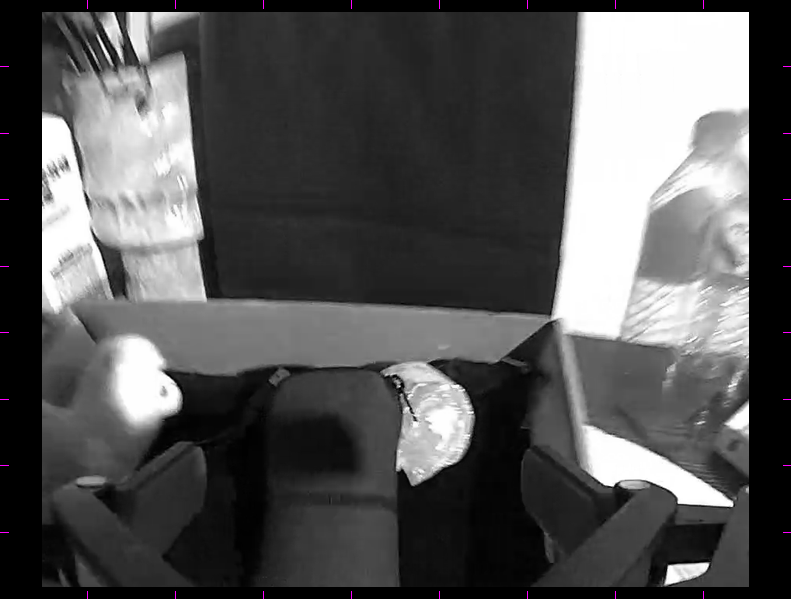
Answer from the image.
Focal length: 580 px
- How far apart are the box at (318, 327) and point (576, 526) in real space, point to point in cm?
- around 24.6 cm
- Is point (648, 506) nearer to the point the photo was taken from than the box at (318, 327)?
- yep
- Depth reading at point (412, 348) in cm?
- around 33.6 cm
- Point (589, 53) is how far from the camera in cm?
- around 37.3 cm
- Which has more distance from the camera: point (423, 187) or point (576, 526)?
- point (423, 187)
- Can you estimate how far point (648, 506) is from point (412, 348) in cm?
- around 25.5 cm
